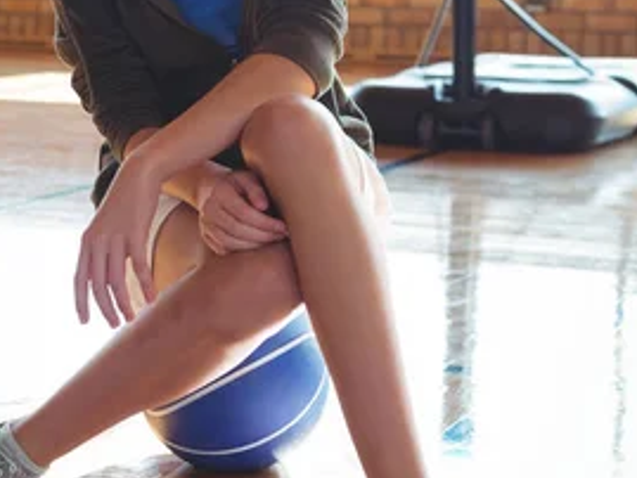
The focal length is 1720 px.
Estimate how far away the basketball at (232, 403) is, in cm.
193.0
